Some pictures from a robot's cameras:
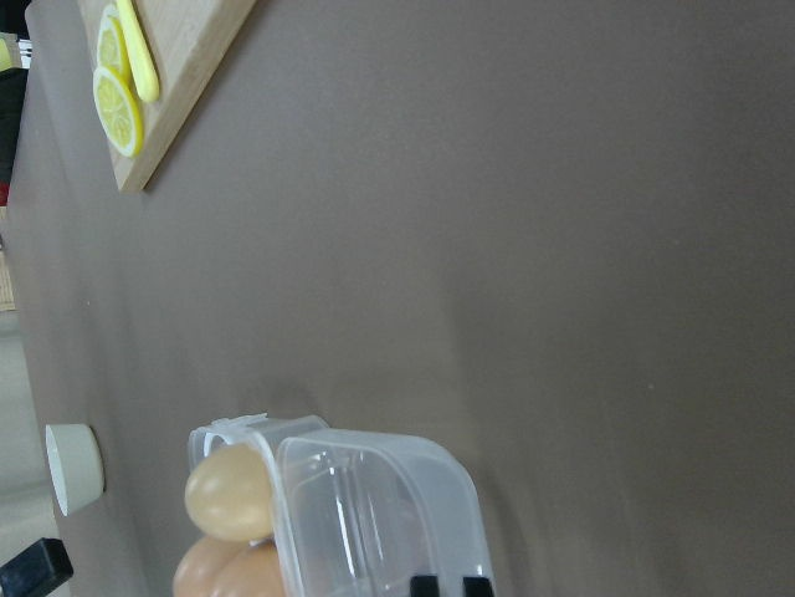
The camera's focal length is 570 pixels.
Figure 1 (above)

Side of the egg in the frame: left.
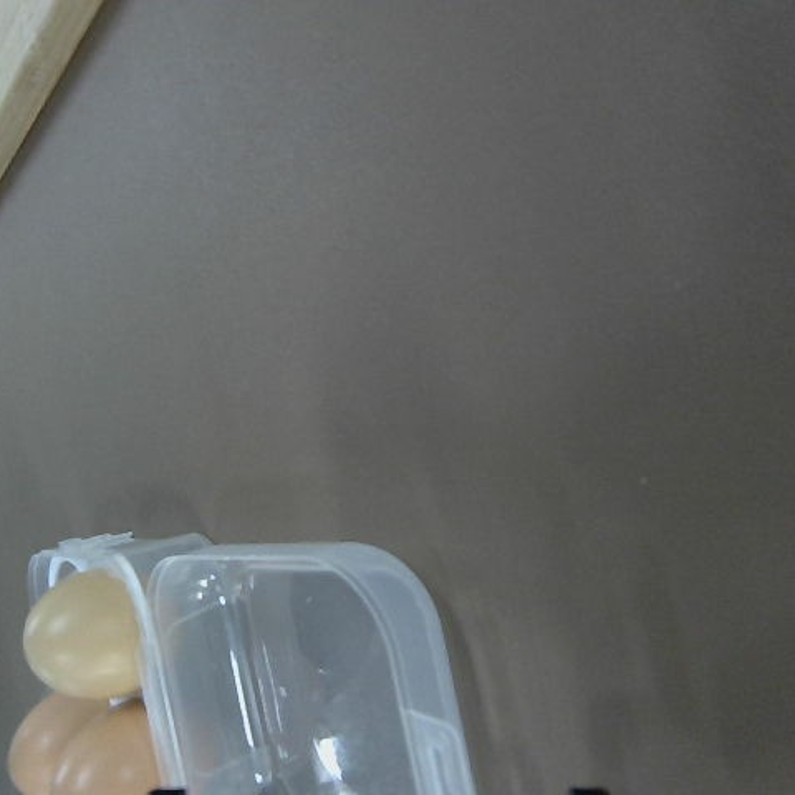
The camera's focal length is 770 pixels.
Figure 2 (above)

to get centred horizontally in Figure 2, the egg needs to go right.
